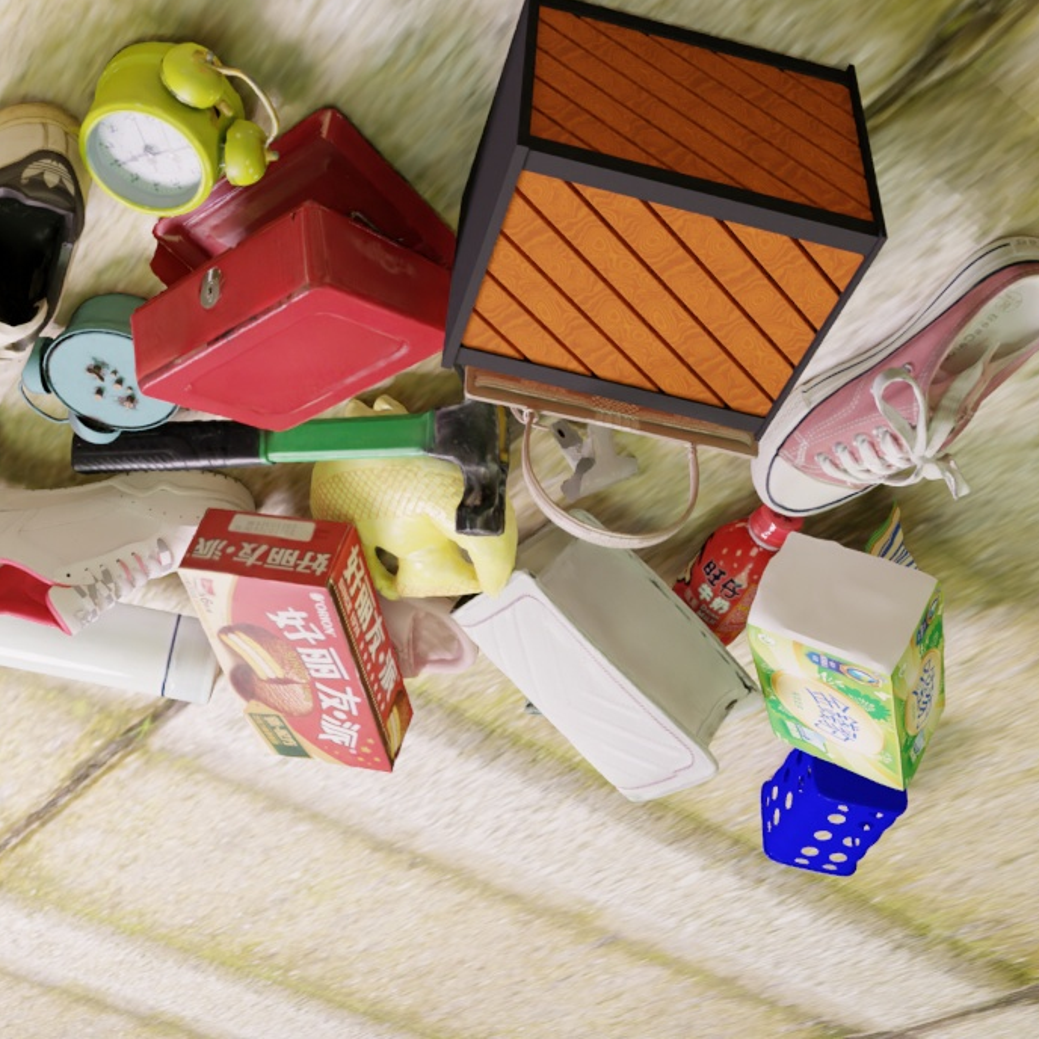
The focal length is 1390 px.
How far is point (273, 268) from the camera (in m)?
0.730
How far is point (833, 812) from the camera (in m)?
1.133
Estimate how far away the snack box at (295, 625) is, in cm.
100.7
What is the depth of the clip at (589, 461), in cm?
90.5
